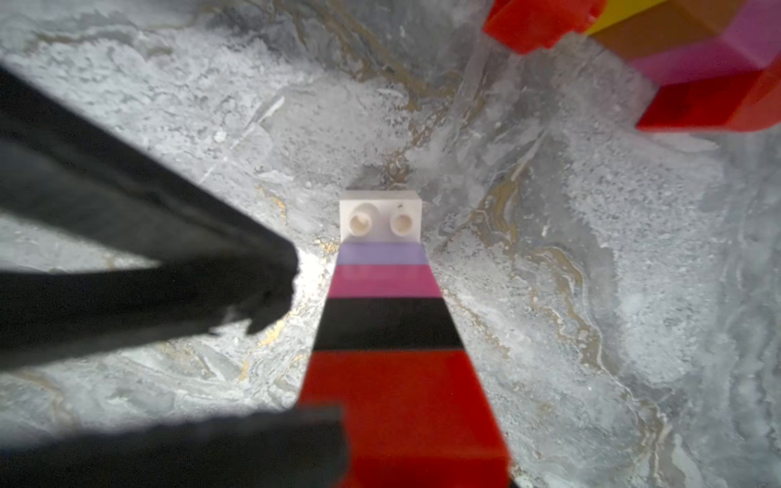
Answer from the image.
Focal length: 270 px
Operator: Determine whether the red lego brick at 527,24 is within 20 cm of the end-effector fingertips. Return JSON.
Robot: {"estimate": true}
